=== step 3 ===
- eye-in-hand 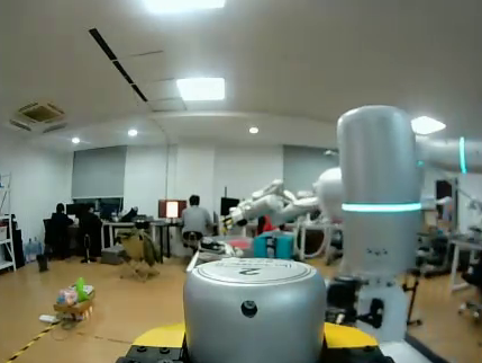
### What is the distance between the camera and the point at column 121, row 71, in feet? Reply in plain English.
Looking through the camera, the point at column 121, row 71 is about 7.6 feet away.

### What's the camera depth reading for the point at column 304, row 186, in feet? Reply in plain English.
The point at column 304, row 186 sits 15.9 feet from the camera.

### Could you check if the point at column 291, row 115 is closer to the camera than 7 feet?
No.

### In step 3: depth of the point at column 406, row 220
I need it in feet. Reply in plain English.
Measured from the camera, the point at column 406, row 220 is 0.7 feet away.

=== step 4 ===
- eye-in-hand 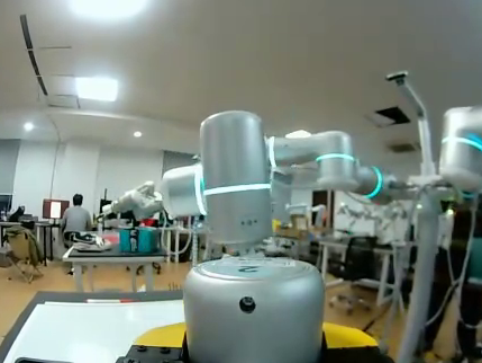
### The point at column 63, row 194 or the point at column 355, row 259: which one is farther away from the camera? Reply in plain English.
In this photo, of the point at column 63, row 194 and the point at column 355, row 259, the more distant one is the point at column 63, row 194.

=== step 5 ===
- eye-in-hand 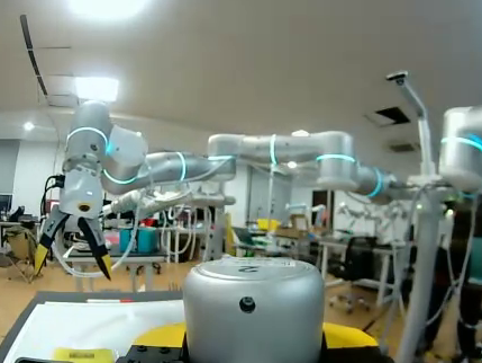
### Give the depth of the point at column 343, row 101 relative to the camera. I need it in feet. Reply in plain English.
From where the picture was taken, the point at column 343, row 101 is about 9.3 feet away.

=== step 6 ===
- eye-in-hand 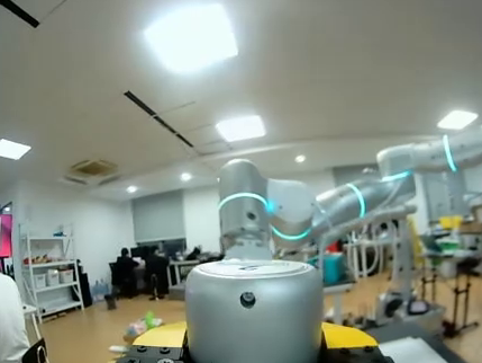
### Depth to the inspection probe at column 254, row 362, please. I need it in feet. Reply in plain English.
The inspection probe at column 254, row 362 lies at roughly 0.2 feet from the camera.

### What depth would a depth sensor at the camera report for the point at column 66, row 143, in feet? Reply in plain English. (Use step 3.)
In camera coordinates, the point at column 66, row 143 has a depth of 14.2 feet.

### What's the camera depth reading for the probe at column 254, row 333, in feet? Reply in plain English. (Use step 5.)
Looking through the camera, the probe at column 254, row 333 is about 0.2 feet away.

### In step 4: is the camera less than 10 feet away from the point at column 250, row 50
Yes.

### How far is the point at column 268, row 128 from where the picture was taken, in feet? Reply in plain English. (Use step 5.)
The distance from the camera to the point at column 268, row 128 comes out to 13.5 feet.

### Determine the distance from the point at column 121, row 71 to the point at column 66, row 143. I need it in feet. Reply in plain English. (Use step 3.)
Straight-line distance, the point at column 121, row 71 to the point at column 66, row 143: 10.8 feet.

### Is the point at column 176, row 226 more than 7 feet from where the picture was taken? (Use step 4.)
Yes.

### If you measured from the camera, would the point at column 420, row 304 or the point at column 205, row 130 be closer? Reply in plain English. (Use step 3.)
Between the point at column 420, row 304 and the point at column 205, row 130, the lens is nearest to the point at column 420, row 304.

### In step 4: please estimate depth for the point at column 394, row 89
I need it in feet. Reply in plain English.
The camera is separated from the point at column 394, row 89 by 7.3 feet.

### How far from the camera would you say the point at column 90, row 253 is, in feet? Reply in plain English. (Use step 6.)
The z-distance from the camera to the point at column 90, row 253 is 14.0 feet.

